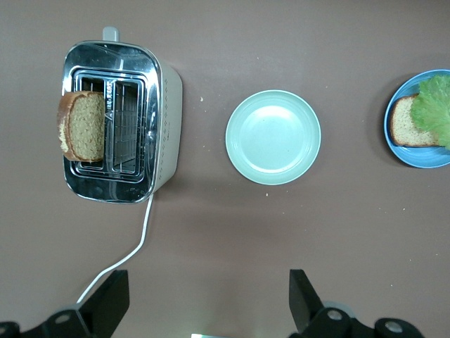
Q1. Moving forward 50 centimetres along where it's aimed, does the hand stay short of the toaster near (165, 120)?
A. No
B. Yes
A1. A.

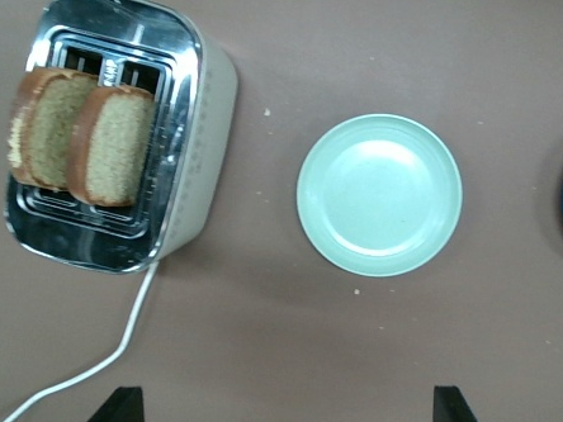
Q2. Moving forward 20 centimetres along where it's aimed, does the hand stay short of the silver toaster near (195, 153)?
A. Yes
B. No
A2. A.

